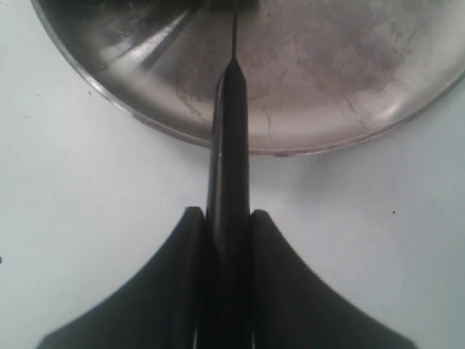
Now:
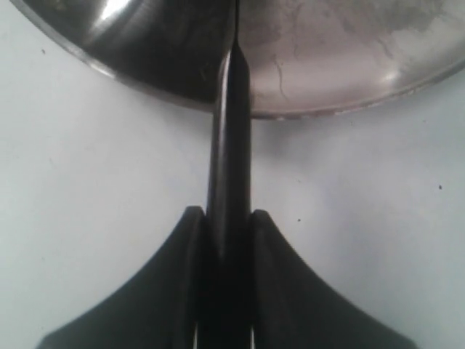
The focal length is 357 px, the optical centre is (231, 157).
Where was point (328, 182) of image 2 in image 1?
[309, 211]
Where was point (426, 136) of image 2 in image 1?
[388, 177]
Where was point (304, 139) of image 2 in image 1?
[291, 176]
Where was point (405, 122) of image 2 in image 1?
[371, 165]
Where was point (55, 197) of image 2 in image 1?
[89, 216]
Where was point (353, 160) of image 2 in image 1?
[329, 194]
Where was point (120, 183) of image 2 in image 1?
[142, 206]
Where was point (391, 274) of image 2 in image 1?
[359, 288]
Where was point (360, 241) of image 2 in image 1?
[334, 260]
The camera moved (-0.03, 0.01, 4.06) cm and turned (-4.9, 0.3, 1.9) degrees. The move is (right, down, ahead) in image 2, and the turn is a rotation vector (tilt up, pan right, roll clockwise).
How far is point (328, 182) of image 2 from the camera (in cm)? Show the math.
Same point in image 1: (309, 211)
Lens distortion: small
With the camera's turn undone = (309, 211) rotated by (4.9, -0.3, -1.9) degrees = (308, 178)
Parallax in x = 308 − 328 = -20 px
Pixels from centre = 308 − 231 = 77 px
Depth = (focal length × move right − pixels from centre × move ahead) ÷ parallax = (357 × (-0.03) − 77 × 4.06) ÷ (-20) = (-10.71 − 312.62) ÷ (-20) = -323.33 ÷ (-20) = 16.2 cm
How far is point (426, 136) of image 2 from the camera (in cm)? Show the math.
Same point in image 1: (388, 177)
Lens distortion: small
With the camera's turn undone = (388, 177) rotated by (4.9, -0.3, -1.9) degrees = (386, 141)
Parallax in x = 386 − 426 = -40 px
Pixels from centre = 386 − 231 = 155 px
Depth = (focal length × move right − pixels from centre × move ahead) ÷ parallax = (357 × (-0.03) − 155 × 4.06) ÷ (-40) = (-10.71 − 629.3) ÷ (-40) = -640.01 ÷ (-40) = 16.0 cm
